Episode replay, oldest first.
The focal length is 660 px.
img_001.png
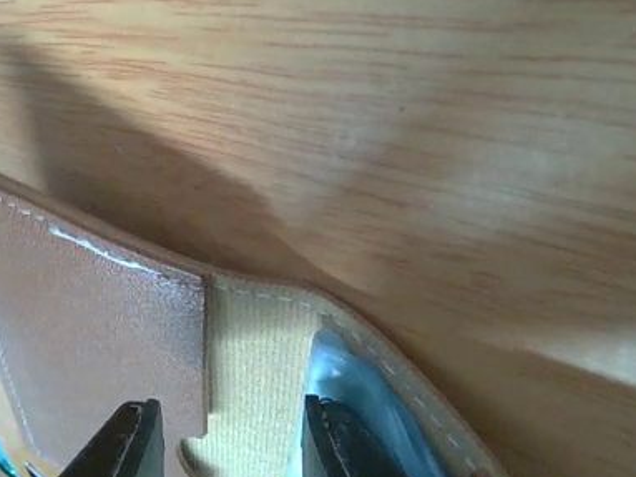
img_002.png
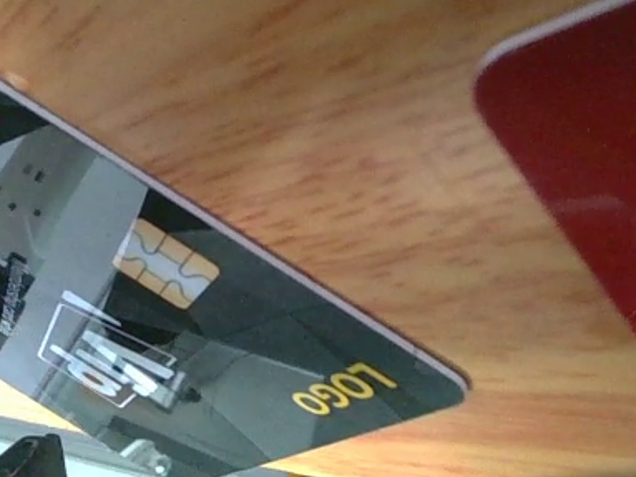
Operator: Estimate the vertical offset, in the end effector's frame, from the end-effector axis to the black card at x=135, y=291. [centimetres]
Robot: 3.7 cm up.
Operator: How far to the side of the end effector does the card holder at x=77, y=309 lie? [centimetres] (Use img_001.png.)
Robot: 2.8 cm to the left.
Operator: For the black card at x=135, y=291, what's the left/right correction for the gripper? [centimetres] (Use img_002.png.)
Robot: 0.9 cm to the left.
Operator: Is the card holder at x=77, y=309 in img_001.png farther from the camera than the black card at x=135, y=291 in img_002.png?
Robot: Yes.
